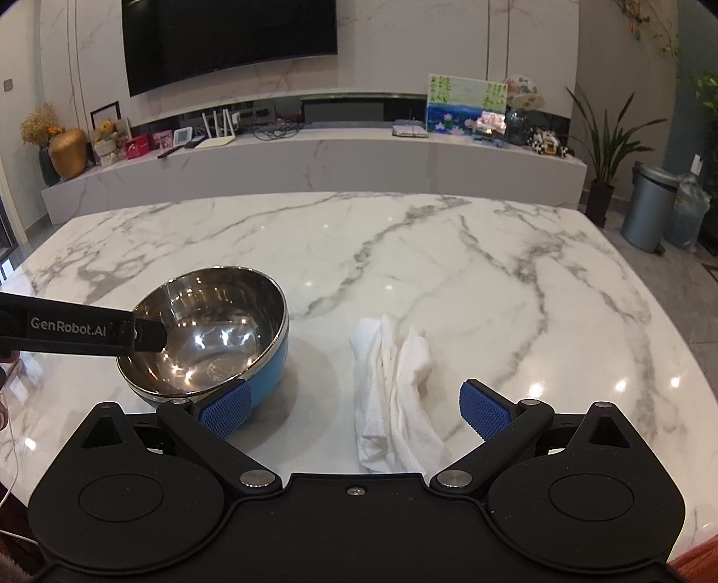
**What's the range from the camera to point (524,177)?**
Around 52.0 inches

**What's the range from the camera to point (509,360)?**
Around 10.7 inches

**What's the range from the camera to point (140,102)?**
Around 56.2 inches

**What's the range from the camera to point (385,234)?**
Around 17.5 inches

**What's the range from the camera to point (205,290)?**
Around 9.5 inches

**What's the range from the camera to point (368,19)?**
Around 45.1 inches

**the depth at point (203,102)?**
Around 57.2 inches

